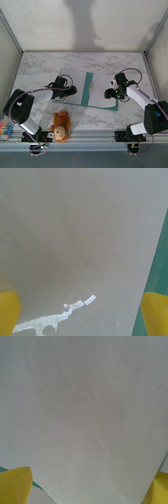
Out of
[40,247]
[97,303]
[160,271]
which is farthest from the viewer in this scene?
[160,271]

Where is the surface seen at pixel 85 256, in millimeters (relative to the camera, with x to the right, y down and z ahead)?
(1, 3, 109)

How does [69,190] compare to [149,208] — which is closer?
[69,190]

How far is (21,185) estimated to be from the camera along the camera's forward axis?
0.08 meters

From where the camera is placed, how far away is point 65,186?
9.4cm

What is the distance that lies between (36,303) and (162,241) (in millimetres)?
134

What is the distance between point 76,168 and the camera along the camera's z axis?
0.10 m

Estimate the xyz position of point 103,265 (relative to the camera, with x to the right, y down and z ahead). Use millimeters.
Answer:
(15, 11, 120)

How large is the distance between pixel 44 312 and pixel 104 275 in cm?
5.4

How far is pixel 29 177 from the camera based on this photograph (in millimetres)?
83

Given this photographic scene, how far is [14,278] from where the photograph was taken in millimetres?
87

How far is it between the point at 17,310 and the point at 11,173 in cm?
8.0

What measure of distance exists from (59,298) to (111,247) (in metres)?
0.06

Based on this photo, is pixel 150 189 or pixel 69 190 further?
pixel 150 189

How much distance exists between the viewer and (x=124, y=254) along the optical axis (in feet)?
0.42

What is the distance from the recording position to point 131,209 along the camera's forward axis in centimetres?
12.6

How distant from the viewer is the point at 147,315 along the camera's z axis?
0.285 ft

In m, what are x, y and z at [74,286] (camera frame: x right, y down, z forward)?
(-0.007, 0.025, 0.109)

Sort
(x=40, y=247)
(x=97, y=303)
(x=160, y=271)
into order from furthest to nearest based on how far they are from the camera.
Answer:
(x=160, y=271) → (x=97, y=303) → (x=40, y=247)

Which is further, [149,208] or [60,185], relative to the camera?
[149,208]

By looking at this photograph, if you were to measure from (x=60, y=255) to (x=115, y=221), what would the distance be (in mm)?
53

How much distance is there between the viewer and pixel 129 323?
14.8 centimetres
